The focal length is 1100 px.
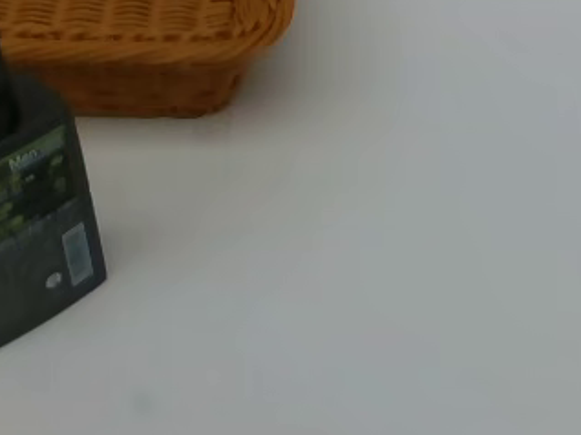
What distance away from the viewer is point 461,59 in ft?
1.935

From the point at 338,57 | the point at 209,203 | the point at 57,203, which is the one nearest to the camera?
the point at 57,203

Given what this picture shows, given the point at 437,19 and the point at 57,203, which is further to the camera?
the point at 437,19

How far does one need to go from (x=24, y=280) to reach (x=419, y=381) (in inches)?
6.44

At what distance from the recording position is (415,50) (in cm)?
59.5

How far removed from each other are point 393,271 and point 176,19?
21.5cm

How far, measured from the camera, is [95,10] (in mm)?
619

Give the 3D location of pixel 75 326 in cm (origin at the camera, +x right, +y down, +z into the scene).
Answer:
(-9.0, 4.6, 46.6)

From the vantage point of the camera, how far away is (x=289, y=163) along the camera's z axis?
0.534 m

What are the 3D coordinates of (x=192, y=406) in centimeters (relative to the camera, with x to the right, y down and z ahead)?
(-3.9, 7.5, 43.8)

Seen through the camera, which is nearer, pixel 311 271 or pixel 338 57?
pixel 311 271

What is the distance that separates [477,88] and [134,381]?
24.4 cm

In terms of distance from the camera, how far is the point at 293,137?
1.793 ft

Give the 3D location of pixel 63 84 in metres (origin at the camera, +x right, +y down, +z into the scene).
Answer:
(-0.107, -0.062, 0.524)

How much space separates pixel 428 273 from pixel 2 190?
0.612ft

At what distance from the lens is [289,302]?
0.474 metres

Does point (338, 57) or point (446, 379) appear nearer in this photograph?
point (446, 379)

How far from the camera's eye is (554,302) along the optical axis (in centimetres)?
47.3

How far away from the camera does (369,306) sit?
0.472 meters

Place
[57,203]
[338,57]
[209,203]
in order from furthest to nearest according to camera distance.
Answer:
[338,57] > [209,203] > [57,203]

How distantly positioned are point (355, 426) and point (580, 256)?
0.137m

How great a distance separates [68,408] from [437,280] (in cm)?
16.5

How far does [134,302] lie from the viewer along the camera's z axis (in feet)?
1.558
